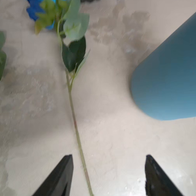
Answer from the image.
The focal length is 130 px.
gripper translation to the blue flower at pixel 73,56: Left by 0.048 m, up by 0.041 m and forward by 0.129 m
